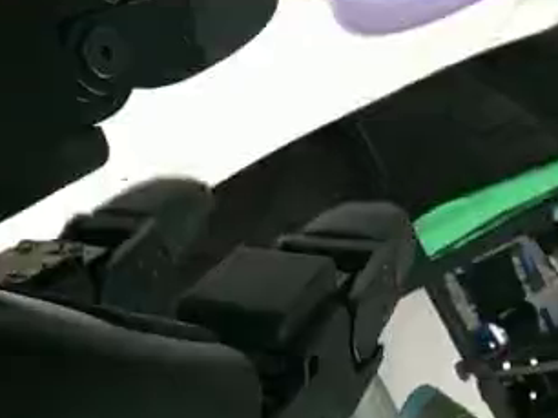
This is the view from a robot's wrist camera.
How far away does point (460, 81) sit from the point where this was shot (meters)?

0.964 meters

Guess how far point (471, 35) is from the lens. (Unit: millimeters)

569 millimeters

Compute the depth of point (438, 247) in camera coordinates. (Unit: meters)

1.103 meters

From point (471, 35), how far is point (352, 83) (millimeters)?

117 millimeters

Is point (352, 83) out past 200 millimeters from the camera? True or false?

true

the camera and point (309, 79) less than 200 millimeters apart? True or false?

false

